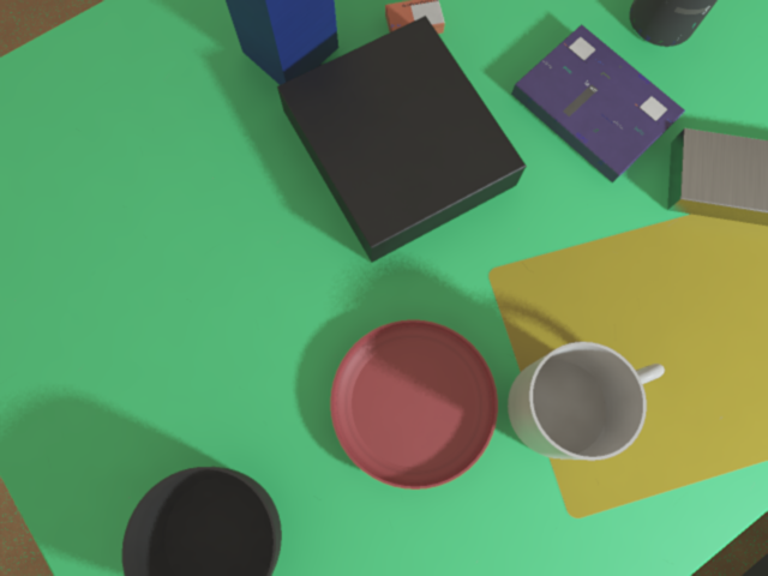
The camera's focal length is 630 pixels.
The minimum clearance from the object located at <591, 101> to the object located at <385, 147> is 4.6 cm.
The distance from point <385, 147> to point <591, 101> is 20.1 cm.
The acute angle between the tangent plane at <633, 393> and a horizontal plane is 90°.
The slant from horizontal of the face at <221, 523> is 0°.
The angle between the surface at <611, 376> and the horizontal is 90°.
